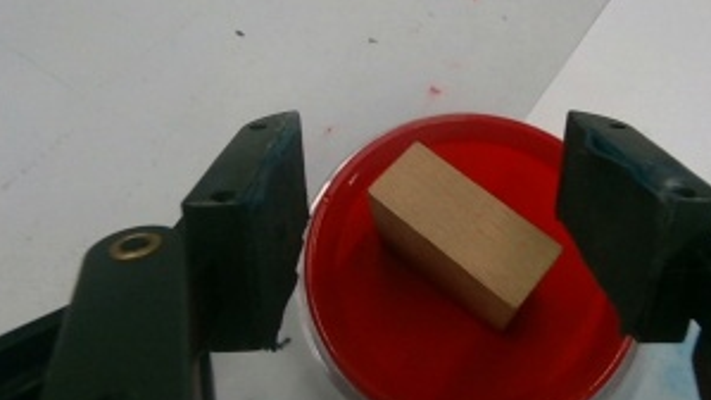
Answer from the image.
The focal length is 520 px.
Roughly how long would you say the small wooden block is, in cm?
3.5 centimeters.
